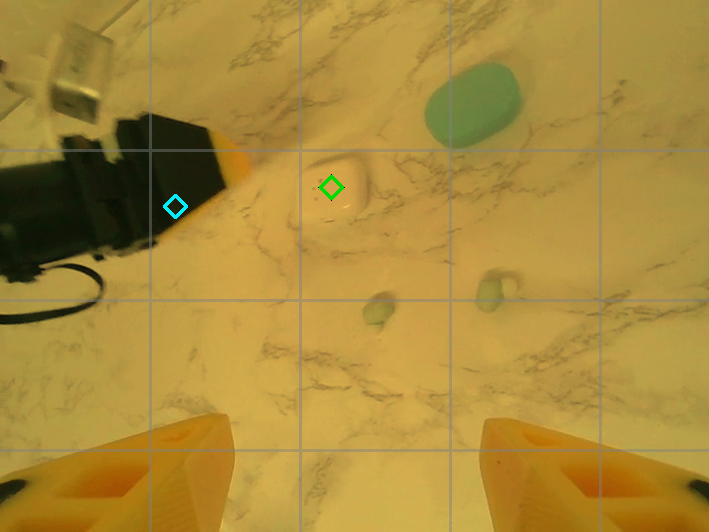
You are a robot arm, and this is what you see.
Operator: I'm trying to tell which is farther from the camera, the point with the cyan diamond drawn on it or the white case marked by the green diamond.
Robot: white case marked by the green diamond
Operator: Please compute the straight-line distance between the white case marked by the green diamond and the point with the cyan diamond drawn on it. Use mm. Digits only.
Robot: 114
